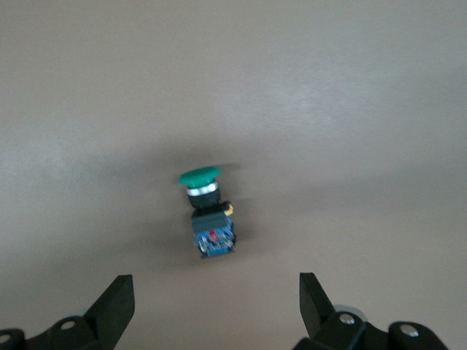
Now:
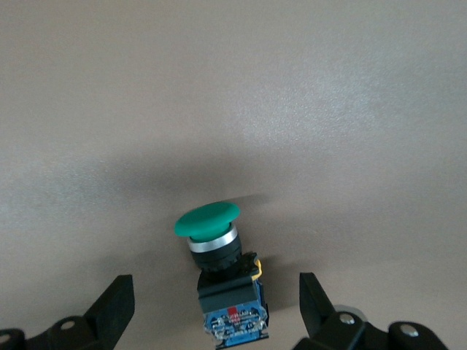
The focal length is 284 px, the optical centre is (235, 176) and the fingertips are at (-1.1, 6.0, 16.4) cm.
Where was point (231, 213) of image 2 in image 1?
[214, 172]
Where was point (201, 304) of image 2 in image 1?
[192, 228]
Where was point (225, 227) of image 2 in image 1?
[210, 180]
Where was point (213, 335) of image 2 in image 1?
[199, 249]
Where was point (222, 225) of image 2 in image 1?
[209, 179]
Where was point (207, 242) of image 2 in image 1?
[198, 189]
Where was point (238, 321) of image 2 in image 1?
[215, 241]
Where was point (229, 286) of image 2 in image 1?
[210, 217]
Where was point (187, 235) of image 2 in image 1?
[186, 183]
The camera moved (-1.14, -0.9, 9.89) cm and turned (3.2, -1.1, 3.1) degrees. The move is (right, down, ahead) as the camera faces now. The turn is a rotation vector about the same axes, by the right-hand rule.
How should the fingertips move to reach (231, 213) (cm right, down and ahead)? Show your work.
Same point in image 1: (214, 172)
Lens distortion: small
Corrected for the turn = (214, 172) rotated by (-3.2, 1.1, -3.1) degrees = (220, 189)
Disparity in y = 189 - 213 = -24 px
Pixels from centre = 189 - 176 = 13 px
Depth = (focal length * move down - pixels from centre * move ahead) / disparity = (284 * (-0.9) - 13 * 9.89) / (-24) = (-255.6 - 128.57) / (-24) = -384.17 / (-24) = 16.0 cm
Right of the camera = (x - centre x) * depth / focal length = (231 - 235) * 16.0 / 284 = -0.2 cm
Down from the camera = (y - centre y) * depth / focal length = (213 - 176) * 16.0 / 284 = 2.1 cm
From the fingertips = (right, down, depth) - fingertips = (-0.2, 2.1, 16.0) - (-1.1, 6.0, 16.4) = (0.9, -3.9, -0.4) cm
Between the fingers? no
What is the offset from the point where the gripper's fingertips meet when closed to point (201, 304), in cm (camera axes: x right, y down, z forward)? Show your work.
Same point in image 1: (192, 228)
Lens distortion: small
Corrected for the turn = (192, 228) rotated by (-3.2, 1.1, -3.1) degrees = (200, 247)
Disparity in y = 247 - 304 = -57 px
Pixels from centre = 247 - 176 = 71 px
Depth = (focal length * move down - pixels from centre * move ahead) / disparity = (284 * (-0.9) - 71 * 9.89) / (-57) = (-255.6 - 702.19) / (-57) = -957.79 / (-57) = 16.8 cm
Right of the camera = (x - centre x) * depth / focal length = (201 - 235) * 16.8 / 284 = -2.0 cm
Down from the camera = (y - centre y) * depth / focal length = (304 - 176) * 16.8 / 284 = 7.6 cm
From the fingertips = (right, down, depth) - fingertips = (-2.0, 7.6, 16.8) - (-1.1, 6.0, 16.4) = (-0.9, 1.6, 0.4) cm
Between the fingers? maybe
